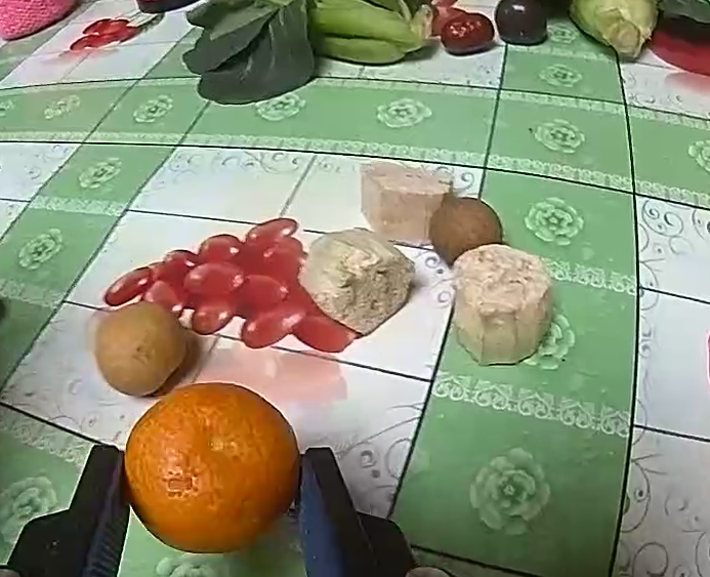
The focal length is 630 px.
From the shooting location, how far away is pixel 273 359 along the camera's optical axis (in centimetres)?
18.5

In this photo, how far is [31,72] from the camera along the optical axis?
1.215 ft

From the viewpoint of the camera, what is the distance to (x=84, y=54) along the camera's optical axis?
37.0cm

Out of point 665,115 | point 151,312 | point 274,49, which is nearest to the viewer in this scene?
point 151,312

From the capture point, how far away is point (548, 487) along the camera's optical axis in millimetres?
149

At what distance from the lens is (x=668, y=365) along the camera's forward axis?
16.8 centimetres

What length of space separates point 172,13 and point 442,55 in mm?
207

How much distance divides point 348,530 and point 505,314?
0.292ft

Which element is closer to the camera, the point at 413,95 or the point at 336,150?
the point at 336,150

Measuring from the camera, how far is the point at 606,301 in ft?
0.61

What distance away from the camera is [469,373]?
17.4cm

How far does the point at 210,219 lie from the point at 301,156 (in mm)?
48

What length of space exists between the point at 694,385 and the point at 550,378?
45mm

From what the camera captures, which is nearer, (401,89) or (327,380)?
(327,380)

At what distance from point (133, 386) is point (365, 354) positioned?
0.221 ft

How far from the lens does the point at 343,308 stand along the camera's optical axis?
175 mm

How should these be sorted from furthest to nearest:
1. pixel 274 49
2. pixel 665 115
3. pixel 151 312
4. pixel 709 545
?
pixel 274 49 → pixel 665 115 → pixel 151 312 → pixel 709 545

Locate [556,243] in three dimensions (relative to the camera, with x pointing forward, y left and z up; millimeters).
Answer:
(203, -68, 15)

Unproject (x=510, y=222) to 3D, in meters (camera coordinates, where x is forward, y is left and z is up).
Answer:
(0.212, -0.054, 0.022)

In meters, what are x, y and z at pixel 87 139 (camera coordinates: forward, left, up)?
(0.289, 0.131, 0.076)

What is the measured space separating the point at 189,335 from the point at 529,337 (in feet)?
0.34

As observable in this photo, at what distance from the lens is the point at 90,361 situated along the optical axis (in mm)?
192

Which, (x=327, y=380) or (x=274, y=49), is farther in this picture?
(x=274, y=49)
